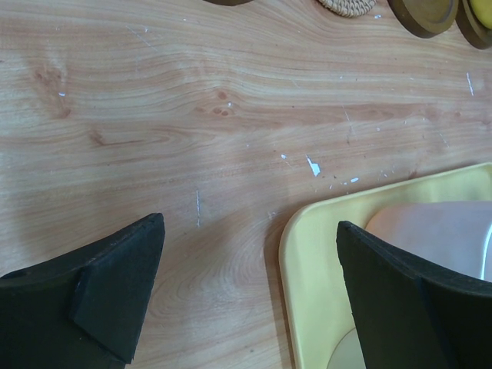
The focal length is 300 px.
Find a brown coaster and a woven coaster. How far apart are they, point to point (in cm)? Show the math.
Brown coaster: at (475, 32), depth ≈ 32.8 cm
Woven coaster: at (347, 11), depth ≈ 23.9 cm
Gap in the image plane ≈ 17.3 cm
Depth gap = 32.8 - 23.9 = 8.9 cm
Distance = sqrt(gap in the image plane^2 + depth gap^2) = sqrt(17.3^2 + 8.9^2) = 19.5 cm
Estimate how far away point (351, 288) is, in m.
0.125
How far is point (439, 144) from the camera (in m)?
0.301
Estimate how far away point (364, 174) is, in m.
0.247
